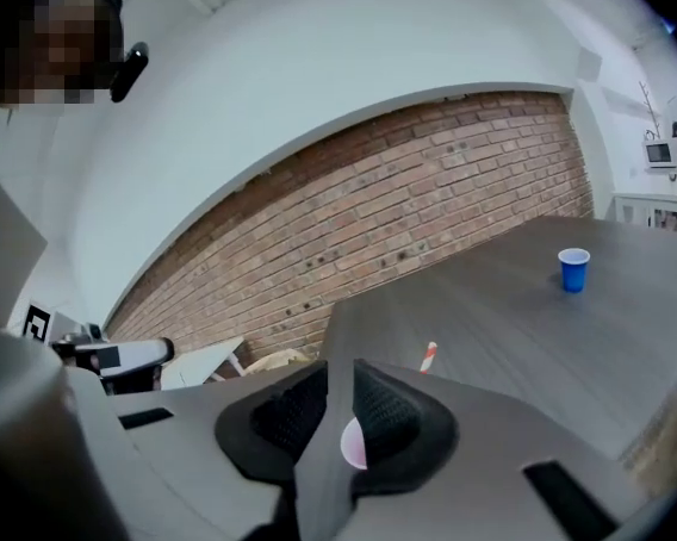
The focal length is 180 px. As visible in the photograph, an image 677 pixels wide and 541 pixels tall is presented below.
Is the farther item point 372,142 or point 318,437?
point 372,142

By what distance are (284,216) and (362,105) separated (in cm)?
57.3

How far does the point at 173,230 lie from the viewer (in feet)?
2.448

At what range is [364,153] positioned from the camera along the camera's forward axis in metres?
0.704

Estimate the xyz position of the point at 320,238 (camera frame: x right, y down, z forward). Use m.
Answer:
(-0.085, -0.145, 0.818)

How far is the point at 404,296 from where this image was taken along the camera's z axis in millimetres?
641

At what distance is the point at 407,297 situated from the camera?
628mm

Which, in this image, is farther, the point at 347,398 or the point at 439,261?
the point at 439,261

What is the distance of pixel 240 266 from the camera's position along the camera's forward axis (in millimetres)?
901

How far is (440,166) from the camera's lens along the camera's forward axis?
684 millimetres

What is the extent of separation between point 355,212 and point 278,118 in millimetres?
510

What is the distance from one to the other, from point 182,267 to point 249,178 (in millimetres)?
757

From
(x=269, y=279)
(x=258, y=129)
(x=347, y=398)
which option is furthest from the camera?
(x=269, y=279)

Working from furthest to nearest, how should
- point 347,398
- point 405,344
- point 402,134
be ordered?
point 402,134, point 405,344, point 347,398

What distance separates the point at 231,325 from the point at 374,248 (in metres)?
0.965

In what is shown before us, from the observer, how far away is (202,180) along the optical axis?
26.05 inches

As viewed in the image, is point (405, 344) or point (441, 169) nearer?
point (405, 344)

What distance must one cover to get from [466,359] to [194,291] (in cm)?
136.7

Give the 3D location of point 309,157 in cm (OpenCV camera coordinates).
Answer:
(-13.1, -50.6, 72.9)

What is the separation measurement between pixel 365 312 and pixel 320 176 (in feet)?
1.999

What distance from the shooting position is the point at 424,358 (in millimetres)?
349

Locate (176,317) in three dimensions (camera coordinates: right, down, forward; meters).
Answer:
(-1.217, 0.354, 1.071)

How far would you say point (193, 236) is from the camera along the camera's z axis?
0.888 meters
